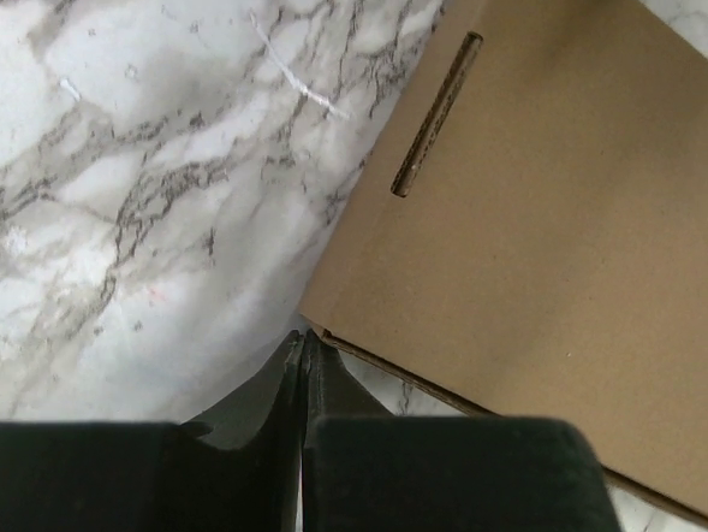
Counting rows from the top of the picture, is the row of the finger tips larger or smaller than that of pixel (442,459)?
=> smaller
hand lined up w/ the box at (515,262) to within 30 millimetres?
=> no
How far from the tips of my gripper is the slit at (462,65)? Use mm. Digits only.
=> 91
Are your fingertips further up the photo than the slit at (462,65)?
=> no
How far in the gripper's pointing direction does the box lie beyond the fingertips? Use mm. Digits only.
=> 8
